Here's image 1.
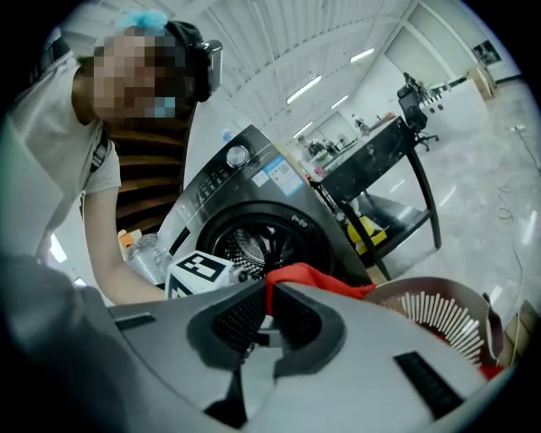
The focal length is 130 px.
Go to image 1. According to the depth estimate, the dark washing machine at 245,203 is 36.6cm from the camera.
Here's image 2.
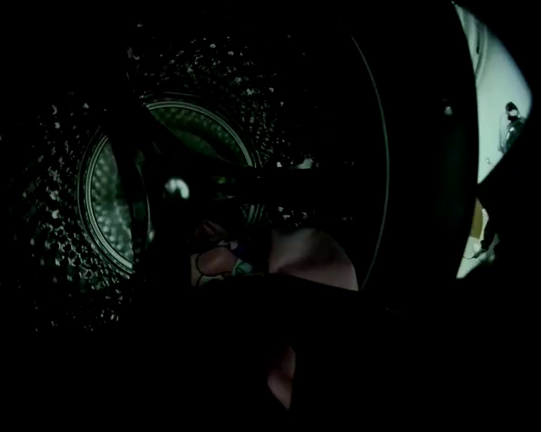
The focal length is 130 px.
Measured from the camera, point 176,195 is 31.7cm away.
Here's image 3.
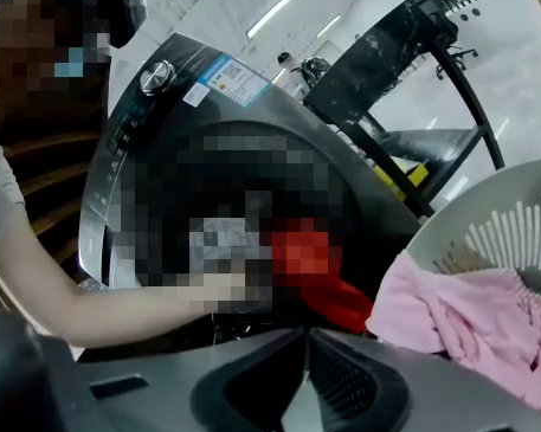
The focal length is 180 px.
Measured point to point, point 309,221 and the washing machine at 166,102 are 34.1cm apart.
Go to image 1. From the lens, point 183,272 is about 11.0cm away.
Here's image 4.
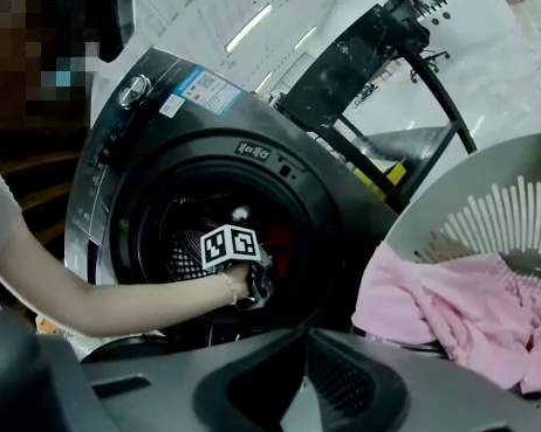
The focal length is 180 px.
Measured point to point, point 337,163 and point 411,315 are 30.2cm apart.
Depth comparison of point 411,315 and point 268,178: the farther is point 268,178.
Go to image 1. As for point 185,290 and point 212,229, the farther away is point 212,229.
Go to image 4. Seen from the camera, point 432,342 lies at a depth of 16.2cm.
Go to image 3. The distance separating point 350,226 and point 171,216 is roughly 35.9cm.
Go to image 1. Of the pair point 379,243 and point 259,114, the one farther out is point 259,114.
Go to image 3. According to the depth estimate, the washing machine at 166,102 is 28.1cm from the camera.
